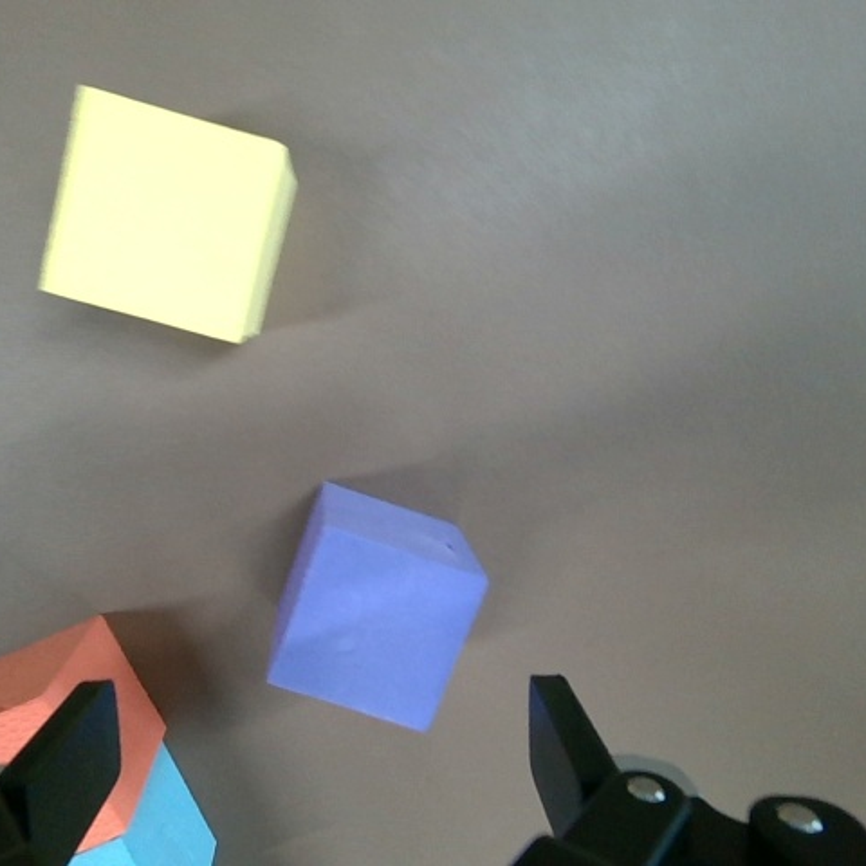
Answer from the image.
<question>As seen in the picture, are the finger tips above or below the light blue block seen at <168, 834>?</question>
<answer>above</answer>
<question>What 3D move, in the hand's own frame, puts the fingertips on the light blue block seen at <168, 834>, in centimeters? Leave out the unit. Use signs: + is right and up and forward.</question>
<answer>-6.9, -11.3, 10.2</answer>
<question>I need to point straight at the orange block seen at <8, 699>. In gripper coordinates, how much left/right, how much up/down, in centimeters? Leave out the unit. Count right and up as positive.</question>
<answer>-11.4, -4.0</answer>
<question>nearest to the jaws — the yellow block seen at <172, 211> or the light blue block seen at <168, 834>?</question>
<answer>yellow block</answer>
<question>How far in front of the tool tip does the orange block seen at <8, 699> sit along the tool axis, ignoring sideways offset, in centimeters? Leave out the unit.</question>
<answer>7.3</answer>
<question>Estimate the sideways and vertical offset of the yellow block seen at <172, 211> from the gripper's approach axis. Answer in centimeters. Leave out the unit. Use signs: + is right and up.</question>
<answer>-4.7, 12.0</answer>
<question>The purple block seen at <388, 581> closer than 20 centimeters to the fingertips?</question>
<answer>yes</answer>
